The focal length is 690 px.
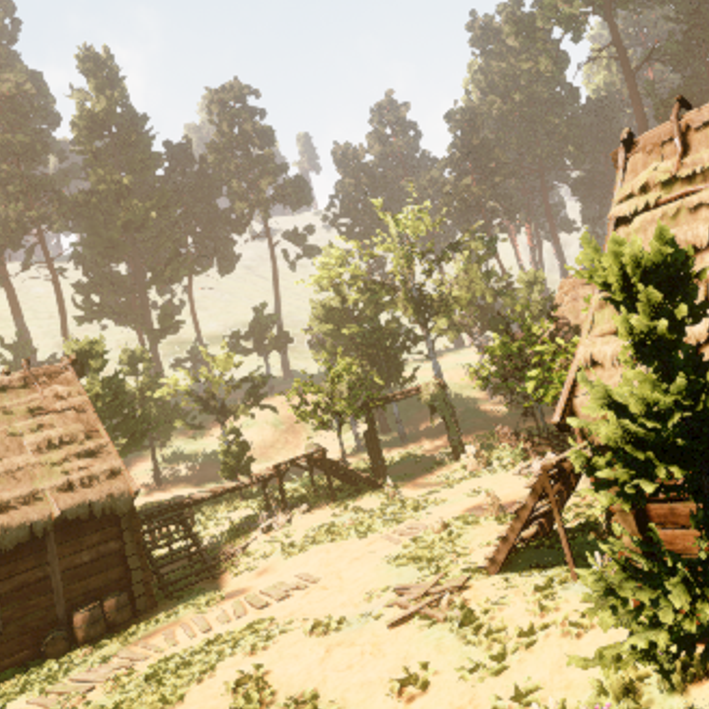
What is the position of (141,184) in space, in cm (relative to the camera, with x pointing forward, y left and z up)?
(6409, 1951, 1614)

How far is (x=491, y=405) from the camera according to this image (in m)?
50.3

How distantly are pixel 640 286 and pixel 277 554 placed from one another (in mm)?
18384

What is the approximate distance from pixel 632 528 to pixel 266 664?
26.4ft

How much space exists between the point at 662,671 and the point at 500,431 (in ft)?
85.4

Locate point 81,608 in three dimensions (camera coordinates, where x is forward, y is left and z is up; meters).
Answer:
(20.42, 7.01, -6.32)

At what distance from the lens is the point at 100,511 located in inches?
843

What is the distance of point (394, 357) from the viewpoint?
4112cm

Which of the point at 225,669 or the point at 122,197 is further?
the point at 122,197

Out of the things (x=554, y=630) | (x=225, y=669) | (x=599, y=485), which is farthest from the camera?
(x=225, y=669)

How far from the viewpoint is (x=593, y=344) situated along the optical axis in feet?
35.6

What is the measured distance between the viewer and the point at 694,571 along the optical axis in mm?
6807

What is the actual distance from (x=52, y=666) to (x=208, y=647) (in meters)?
4.63

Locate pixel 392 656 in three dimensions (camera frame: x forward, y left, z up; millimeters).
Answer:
(13739, -779, -5243)

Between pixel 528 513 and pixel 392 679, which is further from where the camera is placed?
pixel 528 513

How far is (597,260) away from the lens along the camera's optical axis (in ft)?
24.4

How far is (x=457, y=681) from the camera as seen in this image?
1228 centimetres

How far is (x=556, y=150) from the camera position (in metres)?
71.1

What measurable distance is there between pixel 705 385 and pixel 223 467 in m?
28.6

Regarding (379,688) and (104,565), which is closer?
(379,688)

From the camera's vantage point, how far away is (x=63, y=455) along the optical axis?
22.2 m

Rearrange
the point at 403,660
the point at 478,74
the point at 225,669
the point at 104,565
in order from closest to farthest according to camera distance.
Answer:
the point at 403,660 → the point at 225,669 → the point at 104,565 → the point at 478,74

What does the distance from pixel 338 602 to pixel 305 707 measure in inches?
179
